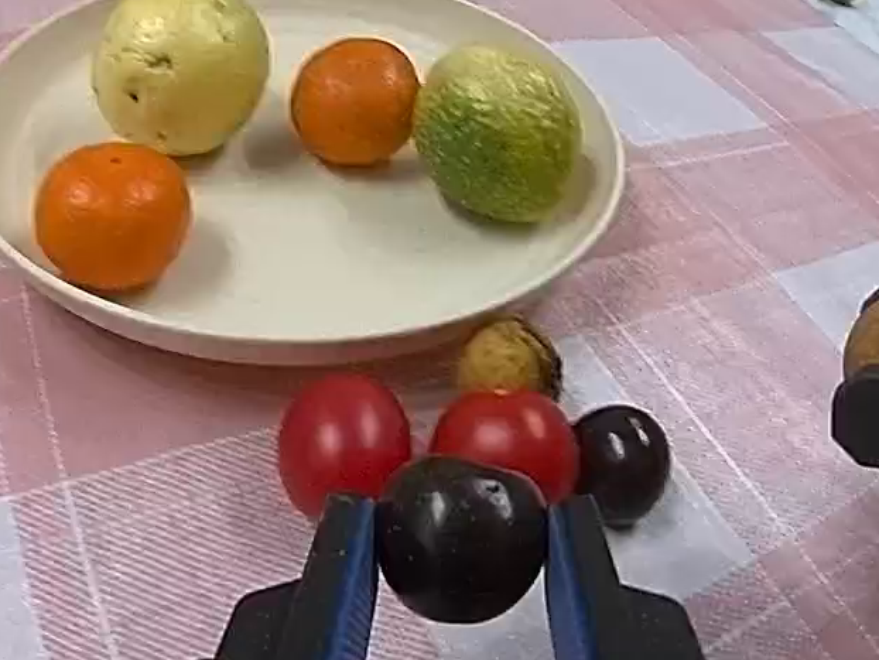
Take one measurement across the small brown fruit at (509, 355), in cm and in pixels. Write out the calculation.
Actual size ~ 2.2 cm
Endpoints: (459, 354), (559, 357)
Apparent size = sqrt((559 - 459)**2 + (357 - 354)**2) = 100 px
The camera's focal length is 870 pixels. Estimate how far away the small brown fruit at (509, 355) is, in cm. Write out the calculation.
Distance = focal length * actual size / apparent size = 870 * 2.2 / 100 = 19.1 cm
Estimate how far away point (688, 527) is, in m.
0.191
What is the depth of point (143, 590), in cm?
15.8
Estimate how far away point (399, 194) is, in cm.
26.1
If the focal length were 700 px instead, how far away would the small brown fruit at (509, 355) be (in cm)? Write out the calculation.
Distance = focal length * actual size / apparent size = 700 * 2.2 / 100 = 15.4 cm
